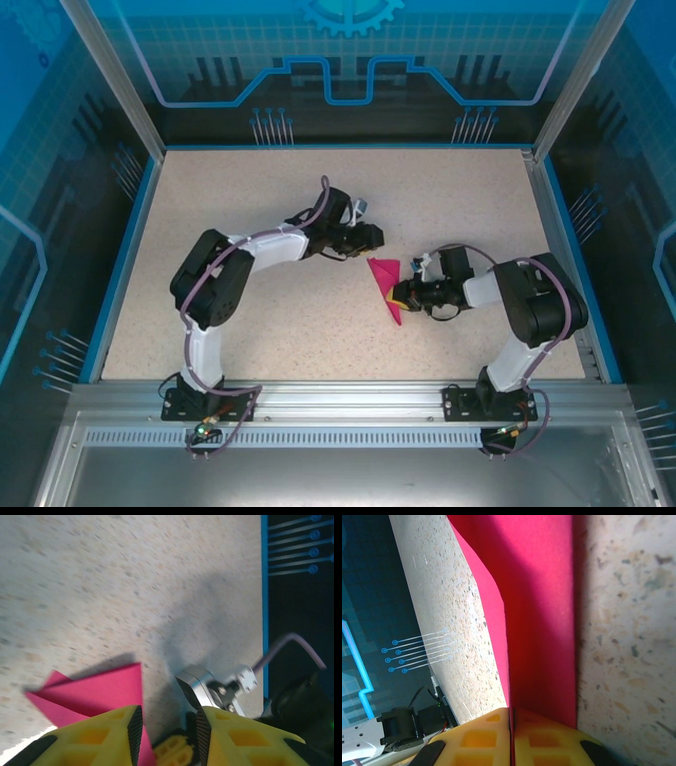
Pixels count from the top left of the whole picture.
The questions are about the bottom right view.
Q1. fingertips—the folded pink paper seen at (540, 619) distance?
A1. About 5.0 cm.

